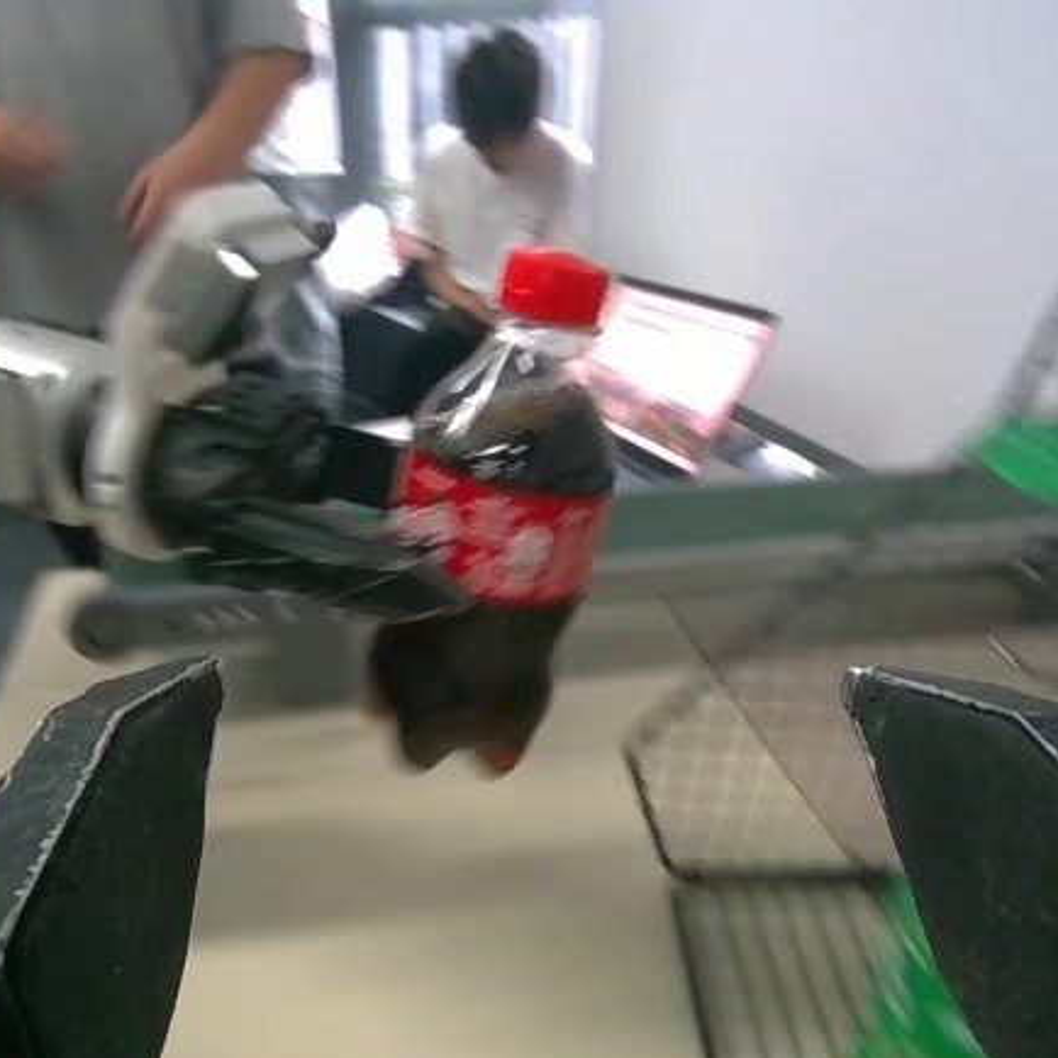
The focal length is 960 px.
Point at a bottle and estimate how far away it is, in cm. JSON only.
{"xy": [510, 469], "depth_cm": 26.4}
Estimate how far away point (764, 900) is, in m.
0.404
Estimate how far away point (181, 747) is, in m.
0.087
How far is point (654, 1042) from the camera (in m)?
0.347
